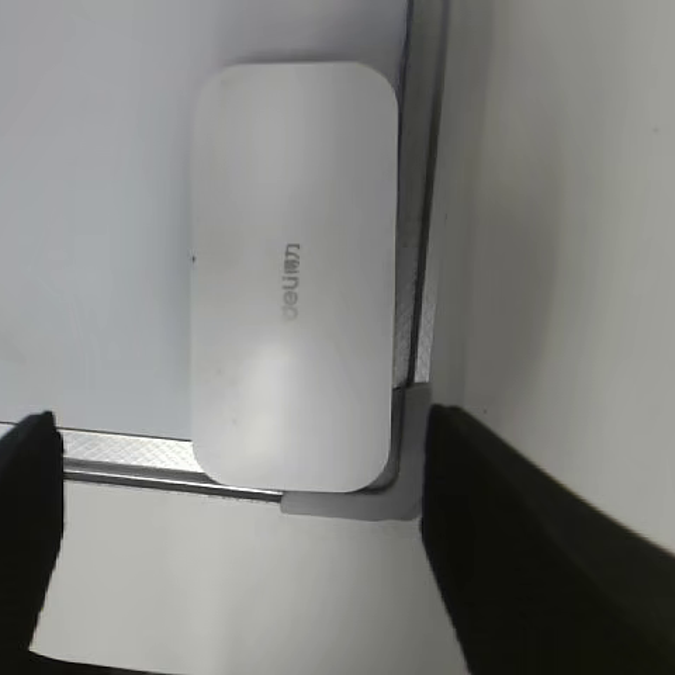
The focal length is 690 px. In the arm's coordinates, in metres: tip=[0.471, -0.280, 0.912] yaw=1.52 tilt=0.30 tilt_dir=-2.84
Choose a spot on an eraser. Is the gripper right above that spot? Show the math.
Eraser: pixel (286, 269)
Spot straight below the gripper: (267, 342)
Offset right in the picture: about 0.006 m
Offset up in the picture: about 0.023 m
Picture right, in the arm's axes = (cos(yaw), sin(yaw)) = (cos(1.52), sin(1.52)) = (0.051, 0.999)
Picture up, in the arm's axes = (-sin(yaw), cos(yaw)) = (-0.999, 0.051)
Move = offset right * picture right + offset up * picture up = 0.006 * (0.051, 0.999) + 0.023 * (-0.999, 0.051) = (-0.023, 0.007) m
Goal = tip + move = (0.471, -0.280) + (-0.023, 0.007) = (0.448, -0.273) m
Distance to move = sqrt((-0.023)^2 + 0.007^2) = 0.024 m
Lined up (within 0.02 m)? 0.024 >= 0.02, so no
